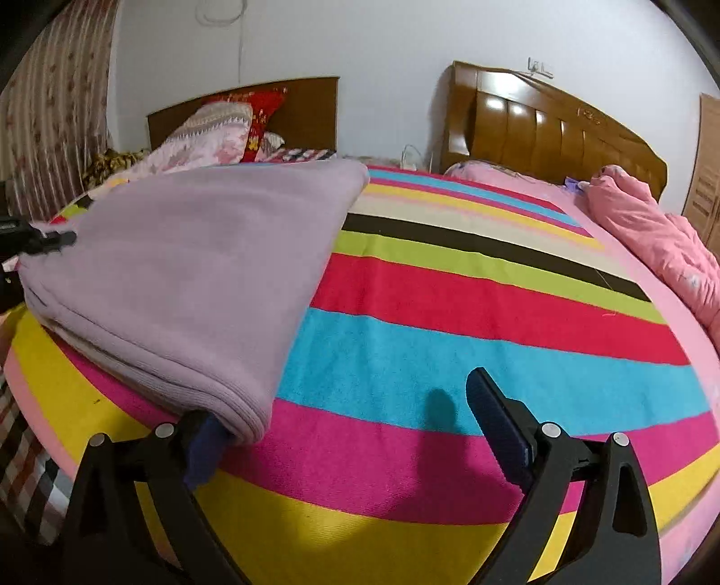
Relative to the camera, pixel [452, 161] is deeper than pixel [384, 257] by 104.8 cm.
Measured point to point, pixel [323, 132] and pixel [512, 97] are 107.2 cm apart.
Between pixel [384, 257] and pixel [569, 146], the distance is 160.6 cm.
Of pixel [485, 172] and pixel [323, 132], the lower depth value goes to pixel [485, 172].
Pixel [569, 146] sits 103.3 cm from the camera.
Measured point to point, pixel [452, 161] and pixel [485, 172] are 33.1 cm apart.
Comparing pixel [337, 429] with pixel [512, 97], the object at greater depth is pixel [512, 97].
